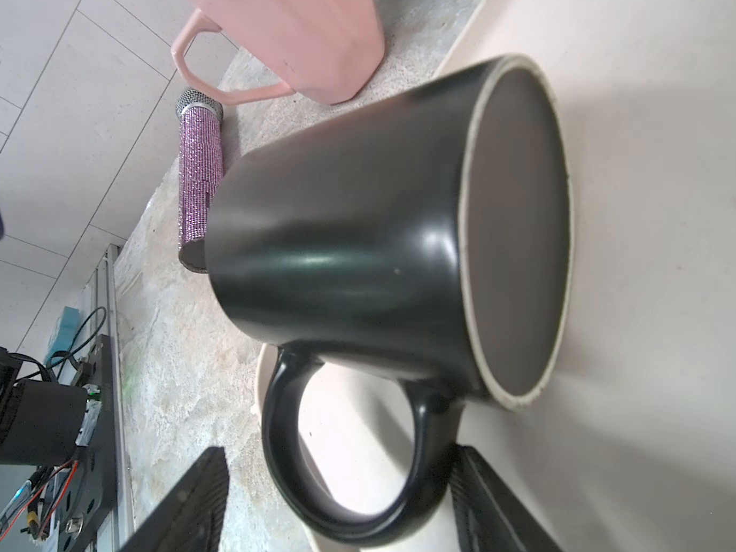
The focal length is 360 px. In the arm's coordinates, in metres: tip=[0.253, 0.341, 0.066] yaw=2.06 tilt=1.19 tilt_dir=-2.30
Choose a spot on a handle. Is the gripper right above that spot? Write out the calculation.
Handle: at (342, 525)
Going straight down, the gripper lands at: (423, 479)
Error right in the image ≈ 0.001 m
Error up in the image ≈ -0.012 m
Image right, in the arm's axes = (cos(yaw), sin(yaw)) = (cos(2.06), sin(2.06)) = (-0.470, 0.883)
Image up, in the arm's axes = (-sin(yaw), cos(yaw)) = (-0.883, -0.470)
Move = error right * image right + error up * image up = 0.001 * (-0.470, 0.883) + (-0.012) * (-0.883, -0.470) = (0.010, 0.007) m
Target = tip + move = (0.253, 0.341) + (0.010, 0.007) = (0.263, 0.348) m
Length of the move = sqrt(0.010^2 + 0.007^2) = 0.012 m
Lined up (within 0.02 m)? 0.012 < 0.02, so yes
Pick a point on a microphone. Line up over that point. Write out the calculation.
Microphone: at (200, 110)
Going straight down, the gripper lands at: (423, 479)
Error right in the image ≈ -0.183 m
Error up in the image ≈ 0.322 m
Image right, in the arm's axes = (cos(yaw), sin(yaw)) = (cos(2.06), sin(2.06)) = (-0.470, 0.883)
Image up, in the arm's axes = (-sin(yaw), cos(yaw)) = (-0.883, -0.470)
Move = error right * image right + error up * image up = -0.183 * (-0.470, 0.883) + 0.322 * (-0.883, -0.470) = (-0.198, -0.313) m
Target = tip + move = (0.253, 0.341) + (-0.198, -0.313) = (0.055, 0.028) m
Length of the move = sqrt((-0.198)^2 + (-0.313)^2) = 0.370 m
Lined up to begin with (within 0.02 m)? 0.370 >= 0.02, so no
